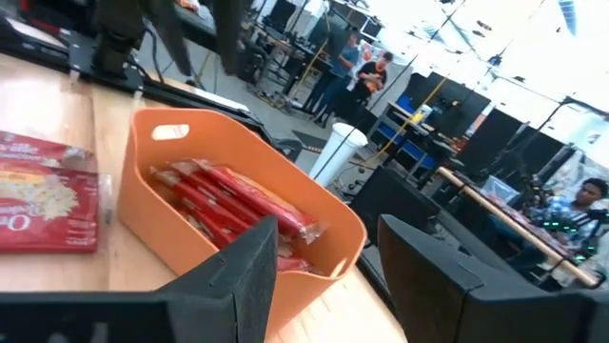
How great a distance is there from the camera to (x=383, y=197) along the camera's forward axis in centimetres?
280.1

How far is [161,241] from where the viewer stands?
31.4cm

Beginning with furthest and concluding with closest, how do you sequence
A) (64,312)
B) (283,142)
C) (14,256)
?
(283,142), (14,256), (64,312)

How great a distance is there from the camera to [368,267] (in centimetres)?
52.8

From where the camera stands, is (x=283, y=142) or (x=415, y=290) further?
(x=283, y=142)

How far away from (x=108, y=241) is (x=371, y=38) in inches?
208.79

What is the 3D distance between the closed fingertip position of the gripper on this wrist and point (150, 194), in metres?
0.24

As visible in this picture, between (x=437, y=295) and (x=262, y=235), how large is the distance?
0.05 m

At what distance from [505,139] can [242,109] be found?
11.098 ft

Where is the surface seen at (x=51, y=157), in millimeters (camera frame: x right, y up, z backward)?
(-280, 18, -341)

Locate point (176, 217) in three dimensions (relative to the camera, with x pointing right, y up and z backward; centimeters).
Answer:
(-11.8, -4.2, -29.0)

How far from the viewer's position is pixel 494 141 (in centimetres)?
332.9

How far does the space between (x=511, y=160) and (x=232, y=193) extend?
147.21 inches

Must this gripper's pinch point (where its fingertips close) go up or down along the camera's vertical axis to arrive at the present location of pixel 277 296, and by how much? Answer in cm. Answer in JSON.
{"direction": "down", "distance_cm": 9.1}

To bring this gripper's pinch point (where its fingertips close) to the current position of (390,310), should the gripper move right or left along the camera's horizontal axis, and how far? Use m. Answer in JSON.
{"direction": "right", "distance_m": 0.132}

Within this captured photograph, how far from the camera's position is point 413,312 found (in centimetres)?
8.0

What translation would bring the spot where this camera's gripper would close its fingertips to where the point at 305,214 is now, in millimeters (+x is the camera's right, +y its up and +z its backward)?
(-5, -36, -299)

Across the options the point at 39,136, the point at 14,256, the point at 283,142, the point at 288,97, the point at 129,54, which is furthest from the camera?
the point at 288,97

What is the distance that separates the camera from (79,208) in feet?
1.01

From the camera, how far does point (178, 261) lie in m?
0.31

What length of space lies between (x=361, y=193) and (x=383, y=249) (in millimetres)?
2917

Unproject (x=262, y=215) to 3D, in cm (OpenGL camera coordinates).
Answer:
(-4.6, -4.8, -35.4)

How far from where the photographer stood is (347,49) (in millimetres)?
5012

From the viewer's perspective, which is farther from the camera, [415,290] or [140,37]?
[140,37]

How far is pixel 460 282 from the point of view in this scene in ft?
0.20

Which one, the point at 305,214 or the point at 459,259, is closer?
the point at 459,259

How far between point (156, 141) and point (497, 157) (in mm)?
3748
